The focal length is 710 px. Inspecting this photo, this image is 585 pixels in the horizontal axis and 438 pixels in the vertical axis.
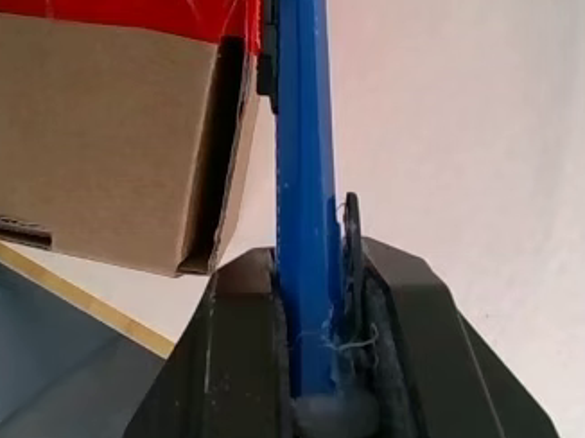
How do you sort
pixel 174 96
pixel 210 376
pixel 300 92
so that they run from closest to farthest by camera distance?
pixel 210 376 < pixel 300 92 < pixel 174 96

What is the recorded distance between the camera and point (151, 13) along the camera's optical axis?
0.13 meters

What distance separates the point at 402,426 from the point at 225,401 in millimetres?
16

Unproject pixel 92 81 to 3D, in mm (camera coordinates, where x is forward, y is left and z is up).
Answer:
(132, 38, 26)

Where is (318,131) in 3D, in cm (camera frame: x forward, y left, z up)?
(9.0, -0.3, 1.1)

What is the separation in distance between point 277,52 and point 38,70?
0.191 ft

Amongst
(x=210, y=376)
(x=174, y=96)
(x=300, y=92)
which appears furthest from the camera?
(x=174, y=96)

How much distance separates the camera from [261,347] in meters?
0.07

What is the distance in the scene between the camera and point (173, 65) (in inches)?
5.14

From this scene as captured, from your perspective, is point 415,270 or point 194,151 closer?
point 415,270

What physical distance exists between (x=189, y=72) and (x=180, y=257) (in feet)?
0.11

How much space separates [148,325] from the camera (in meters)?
0.20

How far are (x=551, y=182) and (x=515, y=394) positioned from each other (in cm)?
15.3

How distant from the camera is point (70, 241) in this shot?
0.13m

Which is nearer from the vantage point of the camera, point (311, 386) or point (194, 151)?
point (311, 386)

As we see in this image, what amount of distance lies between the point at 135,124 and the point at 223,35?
0.02m

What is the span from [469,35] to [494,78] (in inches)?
0.57

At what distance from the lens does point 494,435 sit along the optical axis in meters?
0.06

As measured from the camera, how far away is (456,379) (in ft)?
0.22

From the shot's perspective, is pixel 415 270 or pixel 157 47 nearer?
pixel 415 270

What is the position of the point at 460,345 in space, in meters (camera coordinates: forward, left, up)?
(0.072, -0.017, -0.013)

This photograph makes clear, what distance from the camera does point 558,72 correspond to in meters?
0.20

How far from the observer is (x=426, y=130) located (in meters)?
0.21
